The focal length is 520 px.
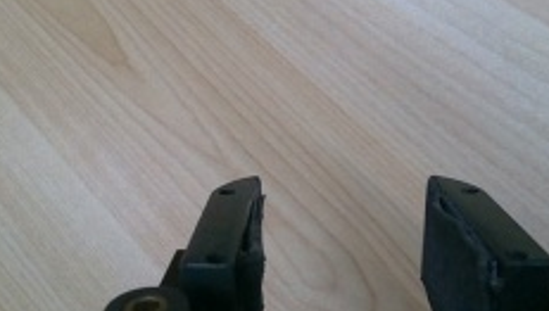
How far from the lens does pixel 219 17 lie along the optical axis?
180 mm

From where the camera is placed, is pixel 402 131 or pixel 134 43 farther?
pixel 134 43

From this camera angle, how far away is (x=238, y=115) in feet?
0.55

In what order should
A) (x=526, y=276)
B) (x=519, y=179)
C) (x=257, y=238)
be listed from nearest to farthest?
(x=526, y=276), (x=257, y=238), (x=519, y=179)

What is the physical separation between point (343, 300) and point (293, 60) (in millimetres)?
77

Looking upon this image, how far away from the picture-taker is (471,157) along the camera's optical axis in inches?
5.75

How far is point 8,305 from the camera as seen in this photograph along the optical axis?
0.572ft

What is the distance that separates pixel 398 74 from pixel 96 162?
10.4cm

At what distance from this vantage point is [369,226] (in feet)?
0.49

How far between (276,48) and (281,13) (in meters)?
0.01

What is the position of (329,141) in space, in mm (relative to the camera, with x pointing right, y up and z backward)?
(17, 4, -159)

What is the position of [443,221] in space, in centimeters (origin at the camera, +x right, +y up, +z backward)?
(2.9, -1.2, -8.8)

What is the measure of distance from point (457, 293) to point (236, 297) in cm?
3.7

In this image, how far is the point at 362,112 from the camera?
0.519 ft

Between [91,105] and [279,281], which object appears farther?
[91,105]

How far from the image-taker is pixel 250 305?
0.08m

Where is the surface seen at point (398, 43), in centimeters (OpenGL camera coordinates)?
(3.9, 3.5, -16.0)

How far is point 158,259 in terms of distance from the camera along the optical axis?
0.538ft

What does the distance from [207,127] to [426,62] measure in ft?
0.24

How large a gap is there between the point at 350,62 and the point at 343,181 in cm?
3.8

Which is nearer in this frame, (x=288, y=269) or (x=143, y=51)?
(x=288, y=269)

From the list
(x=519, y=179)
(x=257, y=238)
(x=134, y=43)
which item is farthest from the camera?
(x=134, y=43)

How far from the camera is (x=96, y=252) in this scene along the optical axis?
0.17m
